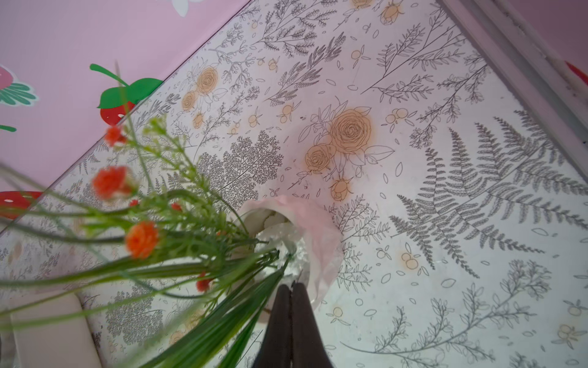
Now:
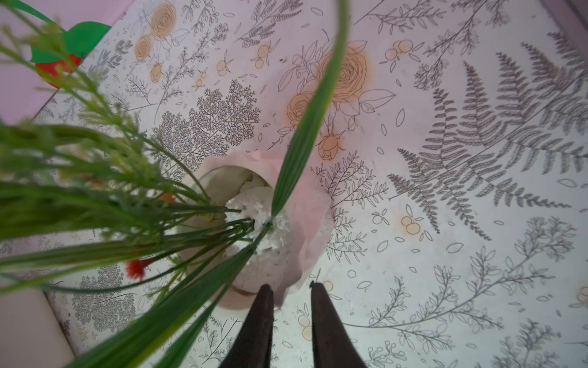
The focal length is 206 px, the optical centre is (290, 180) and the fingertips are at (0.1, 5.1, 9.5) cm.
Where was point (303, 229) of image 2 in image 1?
[318, 260]
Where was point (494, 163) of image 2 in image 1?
[478, 212]
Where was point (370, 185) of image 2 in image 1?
[374, 224]
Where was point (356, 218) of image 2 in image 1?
[363, 252]
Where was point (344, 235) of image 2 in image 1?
[353, 267]
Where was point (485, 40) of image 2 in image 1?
[465, 112]
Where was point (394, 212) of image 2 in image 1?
[395, 249]
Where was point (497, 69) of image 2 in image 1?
[476, 135]
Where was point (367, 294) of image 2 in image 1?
[373, 321]
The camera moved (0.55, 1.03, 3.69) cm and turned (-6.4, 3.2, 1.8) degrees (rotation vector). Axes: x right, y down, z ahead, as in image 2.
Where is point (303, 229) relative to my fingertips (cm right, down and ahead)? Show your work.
Match in image 1: (318, 260)
Lens distortion: small
Corrected for the turn = (318, 260) rotated by (6.4, -3.2, -1.8) degrees = (308, 233)
Shift in x = 308 − 303 = 5 px, too small to triangulate
Estimated depth ≈ 11.4 cm
Right of the camera ≈ 0.7 cm
Down from the camera ≈ 2.5 cm
Offset = (right, down, depth) − fingertips = (0.7, 2.5, 11.4) − (0.1, 5.1, 9.5) = (0.6, -2.6, 1.9) cm
Between the fingers? no
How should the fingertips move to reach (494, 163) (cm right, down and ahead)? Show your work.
Match in image 1: (478, 212)
Lens distortion: small
Corrected for the turn = (478, 212) rotated by (6.4, -3.2, -1.8) degrees = (457, 182)
Shift in x = 457 − 494 = -37 px
Pixels from centre = 457 − 290 = 167 px
Depth = (focal length × move right − pixels from centre × move ahead) ÷ shift = (206 × 0.55 − 167 × 3.69) ÷ (-37) = (113.3 − 616.23) ÷ (-37) = -502.93 ÷ (-37) = 13.6 cm
Right of the camera = (x − centre x) × depth ÷ focal length = (494 − 290) × 13.6 ÷ 206 = 13.5 cm
Down from the camera = (y − centre y) × depth ÷ focal length = (163 − 180) × 13.6 ÷ 206 = -1.1 cm
Offset = (right, down, depth) − fingertips = (13.5, -1.1, 13.6) − (0.1, 5.1, 9.5) = (13.4, -6.2, 4.1) cm
Between the fingers? no
